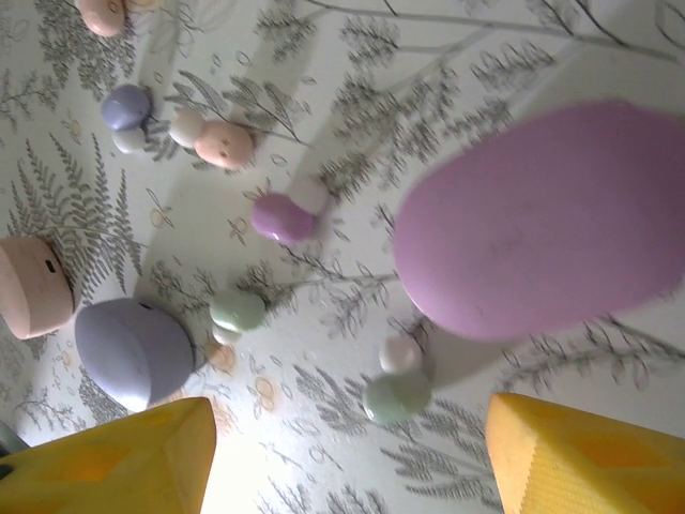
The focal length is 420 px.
So which is further, the pink case at pixel column 36, row 302 or the pink earbud at pixel column 219, row 141?
The pink case.
How much jaw opening does the pink earbud at pixel column 219, row 141 require in centimetres?
1.4cm.
real length of the pink earbud at pixel column 219, row 141 in centimetres?
2.7cm.
